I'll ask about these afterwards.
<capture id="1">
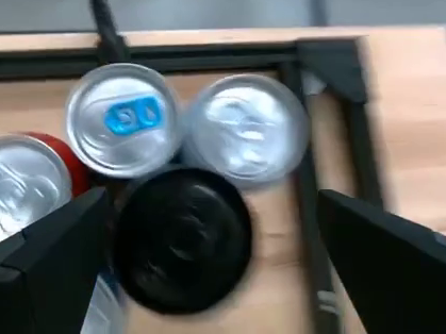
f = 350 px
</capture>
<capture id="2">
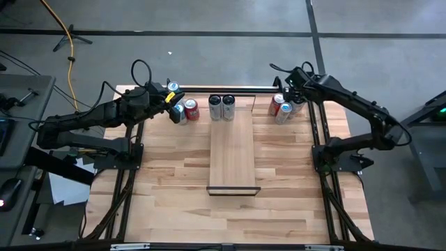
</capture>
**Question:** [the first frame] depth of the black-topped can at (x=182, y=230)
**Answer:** 128 mm

